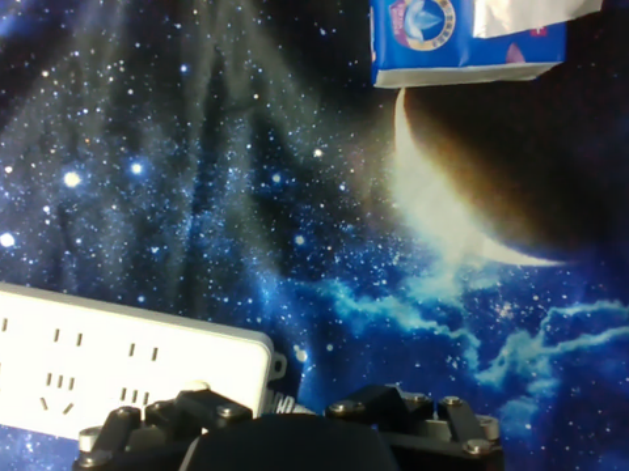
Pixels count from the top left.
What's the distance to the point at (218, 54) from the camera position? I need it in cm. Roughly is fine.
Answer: 33
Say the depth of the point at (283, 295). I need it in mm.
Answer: 338
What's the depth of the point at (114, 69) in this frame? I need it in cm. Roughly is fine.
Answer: 33
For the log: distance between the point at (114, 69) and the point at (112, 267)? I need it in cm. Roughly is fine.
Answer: 11
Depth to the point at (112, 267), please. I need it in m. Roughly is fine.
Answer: 0.34
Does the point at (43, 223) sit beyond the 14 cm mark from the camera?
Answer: yes
